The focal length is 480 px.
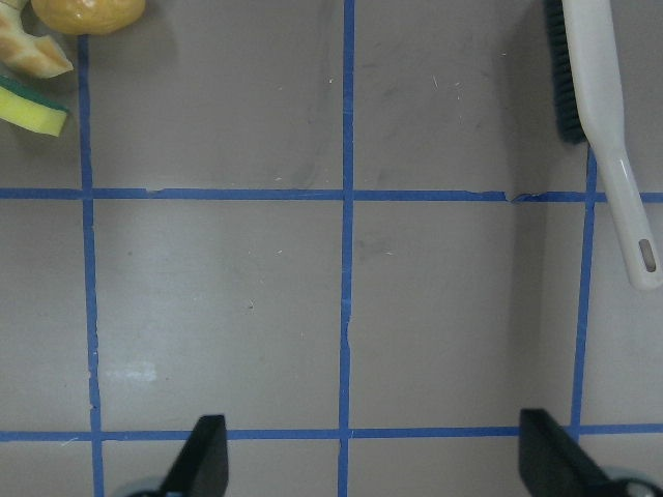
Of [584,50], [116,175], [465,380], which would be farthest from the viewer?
[465,380]

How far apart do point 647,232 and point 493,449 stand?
0.259m

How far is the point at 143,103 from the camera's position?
0.442m

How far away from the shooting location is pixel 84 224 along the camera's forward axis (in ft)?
1.479

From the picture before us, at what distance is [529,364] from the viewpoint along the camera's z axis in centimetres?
48.5

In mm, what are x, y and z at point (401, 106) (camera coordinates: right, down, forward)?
(64, -136, 452)

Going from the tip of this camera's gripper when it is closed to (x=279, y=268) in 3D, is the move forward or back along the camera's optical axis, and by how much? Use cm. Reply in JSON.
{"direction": "forward", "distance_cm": 30.3}

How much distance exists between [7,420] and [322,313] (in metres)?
0.326

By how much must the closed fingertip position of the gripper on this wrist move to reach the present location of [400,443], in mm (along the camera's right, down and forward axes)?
(57, 139, 328)

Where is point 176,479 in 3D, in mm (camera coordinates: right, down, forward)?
(-36, 53, 111)

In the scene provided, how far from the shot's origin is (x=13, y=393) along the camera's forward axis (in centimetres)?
46.5

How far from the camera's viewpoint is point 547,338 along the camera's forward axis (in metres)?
0.483

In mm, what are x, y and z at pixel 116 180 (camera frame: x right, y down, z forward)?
(-201, -65, 448)

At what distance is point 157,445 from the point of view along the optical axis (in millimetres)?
477

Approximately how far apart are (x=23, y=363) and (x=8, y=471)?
0.371 ft

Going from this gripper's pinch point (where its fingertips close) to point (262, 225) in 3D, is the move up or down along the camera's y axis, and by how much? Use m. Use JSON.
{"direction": "up", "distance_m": 0.082}

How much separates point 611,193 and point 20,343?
21.80 inches

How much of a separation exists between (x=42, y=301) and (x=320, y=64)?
345 millimetres

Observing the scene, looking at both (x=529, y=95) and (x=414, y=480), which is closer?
(x=529, y=95)

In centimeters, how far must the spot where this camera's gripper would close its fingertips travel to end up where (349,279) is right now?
30.9

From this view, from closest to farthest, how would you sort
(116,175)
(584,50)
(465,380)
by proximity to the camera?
(584,50), (116,175), (465,380)

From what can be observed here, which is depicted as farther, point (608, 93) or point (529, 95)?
point (529, 95)

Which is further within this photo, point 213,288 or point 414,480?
point 414,480

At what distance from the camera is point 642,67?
0.457 meters

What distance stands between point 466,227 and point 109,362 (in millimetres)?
371

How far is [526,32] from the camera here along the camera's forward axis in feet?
1.474

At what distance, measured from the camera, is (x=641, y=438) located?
500 millimetres
